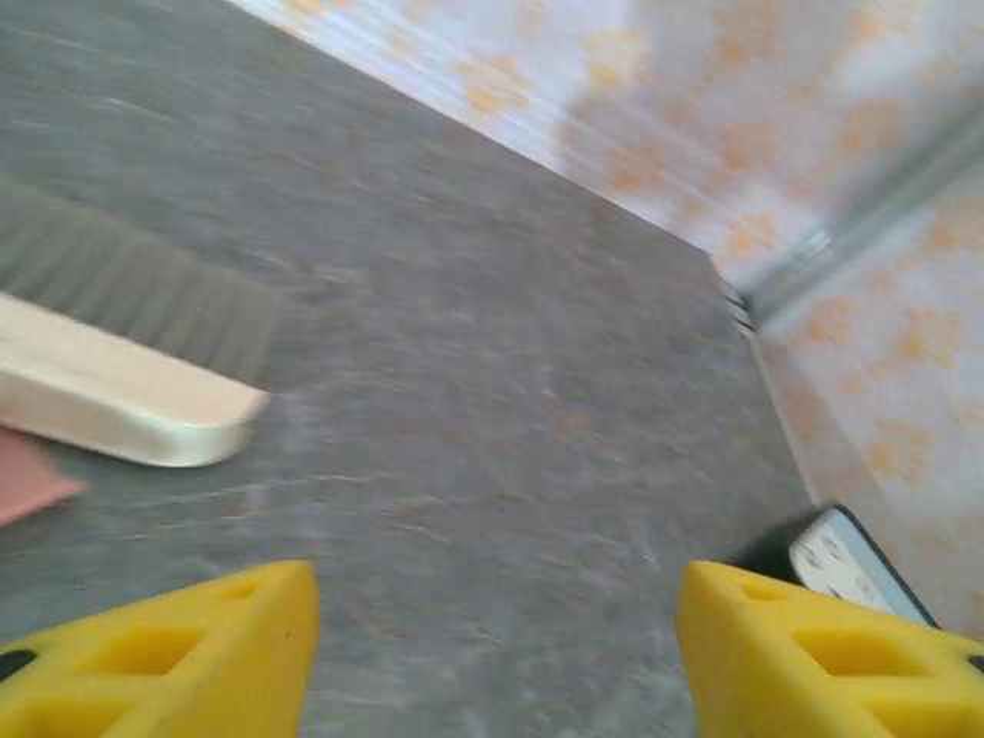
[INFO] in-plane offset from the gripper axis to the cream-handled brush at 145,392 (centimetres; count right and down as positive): (-11.4, 2.0)
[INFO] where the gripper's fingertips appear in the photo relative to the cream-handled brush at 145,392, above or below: below
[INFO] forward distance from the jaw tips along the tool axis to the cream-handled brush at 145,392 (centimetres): 10.0
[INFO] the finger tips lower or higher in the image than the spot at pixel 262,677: higher
